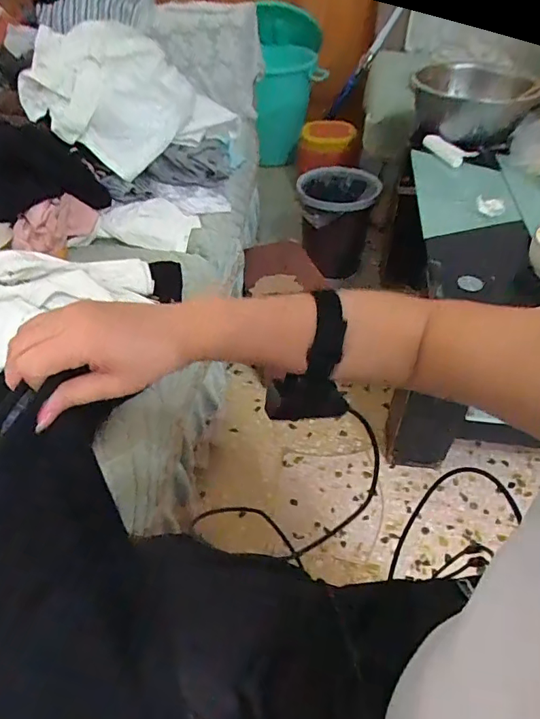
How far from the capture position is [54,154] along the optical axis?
0.940 m

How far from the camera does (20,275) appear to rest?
0.736 metres

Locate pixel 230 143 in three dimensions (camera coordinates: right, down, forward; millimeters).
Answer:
(-88, -489, 1097)

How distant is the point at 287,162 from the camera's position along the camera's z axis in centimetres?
171.0

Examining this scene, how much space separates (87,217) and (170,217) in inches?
6.40

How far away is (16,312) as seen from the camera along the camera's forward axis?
28.31 inches

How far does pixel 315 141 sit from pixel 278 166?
21.5 cm

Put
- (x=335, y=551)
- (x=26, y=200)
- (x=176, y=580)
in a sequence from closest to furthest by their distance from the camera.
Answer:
(x=176, y=580)
(x=26, y=200)
(x=335, y=551)

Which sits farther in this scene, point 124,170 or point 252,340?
point 124,170

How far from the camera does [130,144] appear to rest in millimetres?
977

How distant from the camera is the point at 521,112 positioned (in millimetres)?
1137

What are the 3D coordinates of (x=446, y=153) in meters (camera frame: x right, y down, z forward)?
(0.424, -0.494, 1.164)

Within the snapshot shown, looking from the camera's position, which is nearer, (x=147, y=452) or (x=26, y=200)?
(x=147, y=452)

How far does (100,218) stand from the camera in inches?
38.10

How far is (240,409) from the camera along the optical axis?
1.192 meters

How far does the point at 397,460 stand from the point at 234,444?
1.231 ft

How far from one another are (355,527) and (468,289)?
0.543 metres

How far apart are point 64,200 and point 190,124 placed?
31.2 cm

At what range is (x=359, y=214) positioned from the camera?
4.265ft

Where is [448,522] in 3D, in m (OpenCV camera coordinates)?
(0.376, 0.344, 1.020)

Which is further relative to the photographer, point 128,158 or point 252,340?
point 128,158

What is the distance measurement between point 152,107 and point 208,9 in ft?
1.377

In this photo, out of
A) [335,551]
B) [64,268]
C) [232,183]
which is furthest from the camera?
[232,183]
